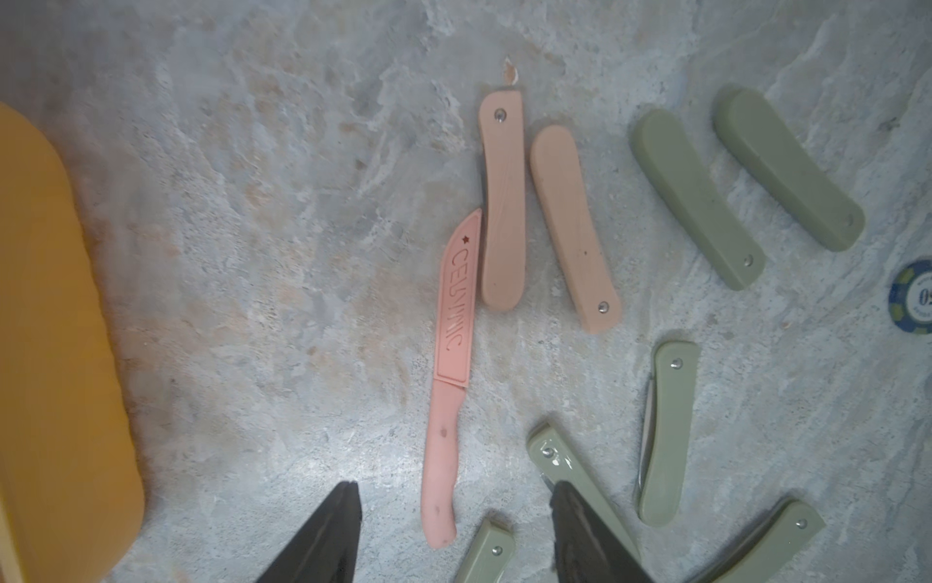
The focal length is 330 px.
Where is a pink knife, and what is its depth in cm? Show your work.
Location: (461, 256)
Edge pixels: (435, 548), (463, 220)
Size in pixels = sqrt((463 - 435)^2 + (548 - 220)^2) = 329 px
Real size ≈ 17.1 cm
Distance = focal length * real size / size in pixels = 330 * 17.1 / 329 = 17.2 cm
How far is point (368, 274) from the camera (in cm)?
17.5
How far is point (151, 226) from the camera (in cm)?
16.8
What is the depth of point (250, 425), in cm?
18.0
